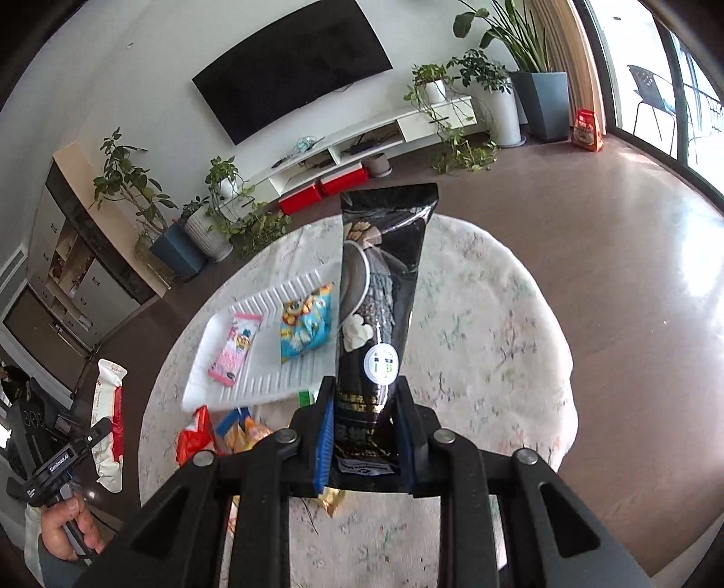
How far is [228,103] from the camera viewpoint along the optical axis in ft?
4.820

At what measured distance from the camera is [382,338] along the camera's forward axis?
0.322ft

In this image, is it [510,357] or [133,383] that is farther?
[133,383]

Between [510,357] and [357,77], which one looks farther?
[357,77]

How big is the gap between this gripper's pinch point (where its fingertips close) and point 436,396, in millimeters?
121

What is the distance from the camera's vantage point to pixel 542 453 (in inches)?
6.04

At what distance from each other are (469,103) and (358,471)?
1979 mm

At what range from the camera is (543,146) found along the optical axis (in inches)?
53.37

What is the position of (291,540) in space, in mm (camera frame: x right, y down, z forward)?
(-64, 203, 181)

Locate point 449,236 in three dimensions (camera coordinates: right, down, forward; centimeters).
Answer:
(11.9, -10.7, 35.9)

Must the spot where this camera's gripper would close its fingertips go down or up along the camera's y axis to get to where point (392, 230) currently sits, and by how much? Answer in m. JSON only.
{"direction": "up", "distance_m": 0.070}

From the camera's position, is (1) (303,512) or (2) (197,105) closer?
(1) (303,512)

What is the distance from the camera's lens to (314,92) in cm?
150.9

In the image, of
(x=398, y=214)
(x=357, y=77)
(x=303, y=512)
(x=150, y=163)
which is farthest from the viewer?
(x=150, y=163)

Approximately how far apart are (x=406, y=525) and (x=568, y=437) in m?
0.142

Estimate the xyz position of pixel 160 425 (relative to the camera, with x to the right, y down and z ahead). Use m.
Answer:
(-0.361, 0.198, 0.366)

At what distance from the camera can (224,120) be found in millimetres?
1566

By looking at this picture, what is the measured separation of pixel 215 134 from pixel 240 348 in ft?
7.287

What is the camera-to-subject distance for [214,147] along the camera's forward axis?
5.686 feet

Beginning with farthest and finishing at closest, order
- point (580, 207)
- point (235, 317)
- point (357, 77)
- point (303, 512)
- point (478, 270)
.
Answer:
point (357, 77) → point (580, 207) → point (235, 317) → point (478, 270) → point (303, 512)

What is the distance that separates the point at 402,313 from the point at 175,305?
8.808ft

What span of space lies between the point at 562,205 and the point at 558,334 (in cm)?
120.1

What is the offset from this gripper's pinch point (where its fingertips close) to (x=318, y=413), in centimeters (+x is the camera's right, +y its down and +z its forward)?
(-1.6, -0.2, -3.9)

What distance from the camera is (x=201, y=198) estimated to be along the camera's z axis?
2008 millimetres

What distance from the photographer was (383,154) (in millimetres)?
1781

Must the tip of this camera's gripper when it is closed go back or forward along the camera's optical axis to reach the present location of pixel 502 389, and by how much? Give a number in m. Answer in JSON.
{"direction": "forward", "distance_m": 0.074}

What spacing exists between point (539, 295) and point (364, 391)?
0.773ft
